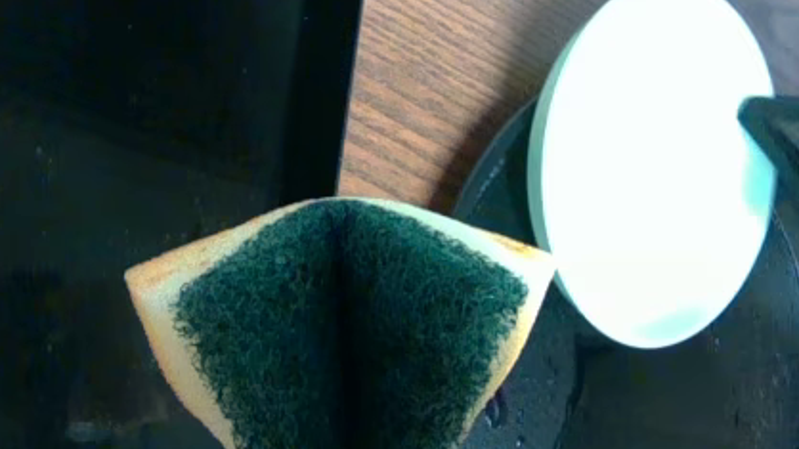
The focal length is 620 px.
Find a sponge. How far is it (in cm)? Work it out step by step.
Pixel: (337, 318)
Edge pixels: (217, 435), (437, 215)
Span in the image = sqrt((437 - 217)**2 + (435 - 215)**2) = 311 px
Actual span ~ 4.0 cm
Distance from the camera = focal length * actual span / span in the image = 620 * 4.0 / 311 = 8.0 cm
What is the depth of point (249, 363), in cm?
7.4
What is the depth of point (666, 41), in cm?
32.8
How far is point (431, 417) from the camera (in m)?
0.07
